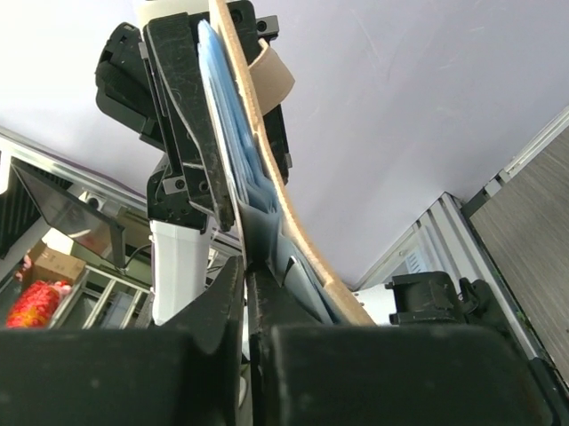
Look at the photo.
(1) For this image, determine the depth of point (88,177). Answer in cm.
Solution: 69.8 cm
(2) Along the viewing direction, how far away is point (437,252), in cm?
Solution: 66.4 cm
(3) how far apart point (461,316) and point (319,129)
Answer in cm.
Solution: 37.2 cm
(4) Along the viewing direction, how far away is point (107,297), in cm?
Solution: 398.6 cm
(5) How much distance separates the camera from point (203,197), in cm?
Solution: 22.3 cm
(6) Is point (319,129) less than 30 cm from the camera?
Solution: No
